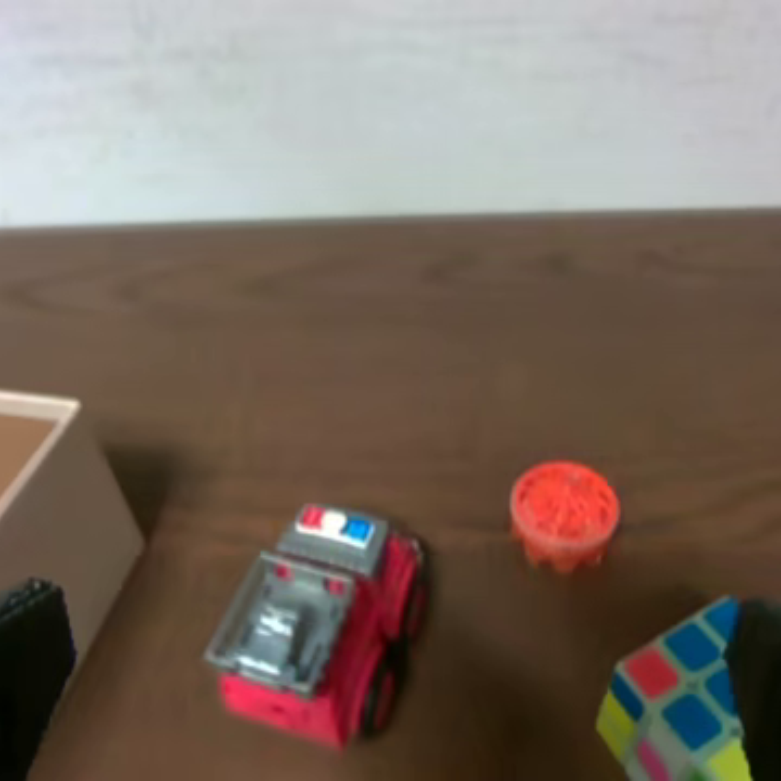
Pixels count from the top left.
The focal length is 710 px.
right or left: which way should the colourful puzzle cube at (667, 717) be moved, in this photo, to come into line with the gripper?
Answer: left
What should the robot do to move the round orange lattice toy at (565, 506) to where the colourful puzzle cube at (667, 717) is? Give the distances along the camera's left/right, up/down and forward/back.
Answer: 0.9 cm right, 5.3 cm down, 10.5 cm back
